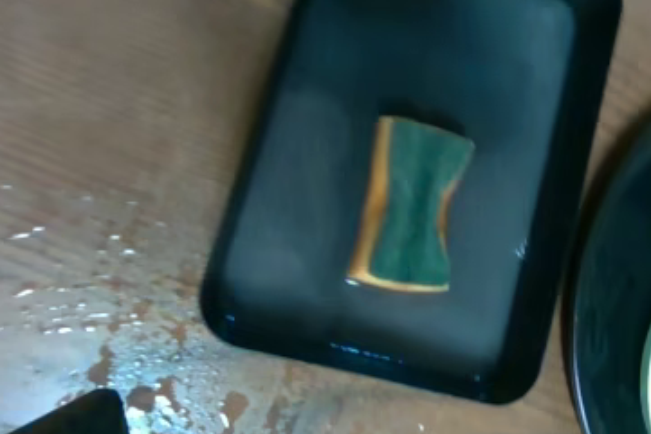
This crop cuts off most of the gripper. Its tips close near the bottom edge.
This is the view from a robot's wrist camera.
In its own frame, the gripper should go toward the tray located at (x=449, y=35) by 0.02 metres right and 0.01 metres up.
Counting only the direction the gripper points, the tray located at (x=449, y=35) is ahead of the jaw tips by 0.30 metres.
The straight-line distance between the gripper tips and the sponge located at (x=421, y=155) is 0.23 metres.
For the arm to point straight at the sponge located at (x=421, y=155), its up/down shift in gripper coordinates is 0.04 metres down.
